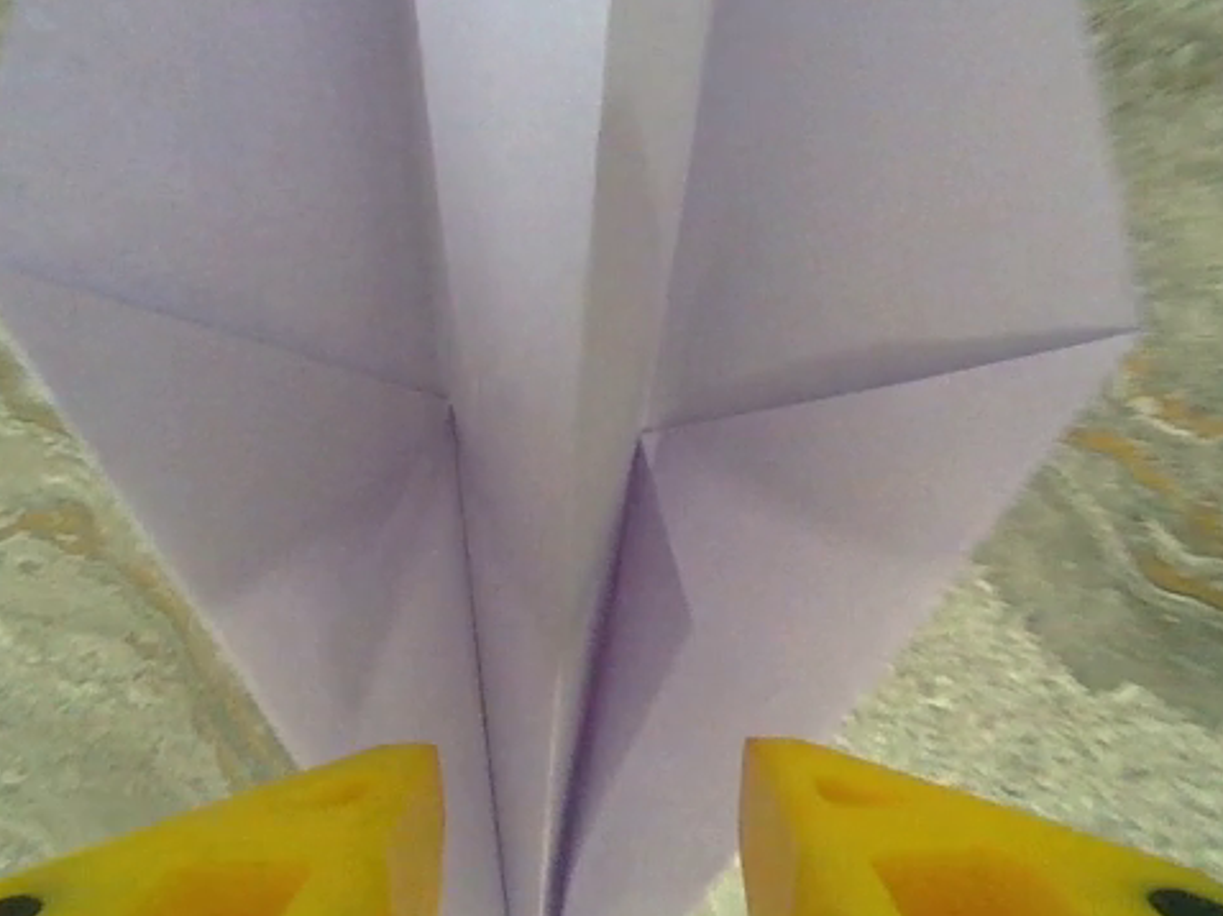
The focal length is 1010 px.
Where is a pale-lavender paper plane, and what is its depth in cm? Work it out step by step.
Position in the image: (546, 231)
Endpoints: (70, 417), (1068, 417)
Span in pixels = 1068 - 70 = 998 px
Actual span ≈ 10.6 cm
Depth = focal length · actual span / span in pixels = 1010 · 10.6 / 998 = 10.7 cm
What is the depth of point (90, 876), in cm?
6.6
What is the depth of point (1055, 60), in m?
0.107
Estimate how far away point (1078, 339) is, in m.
0.110
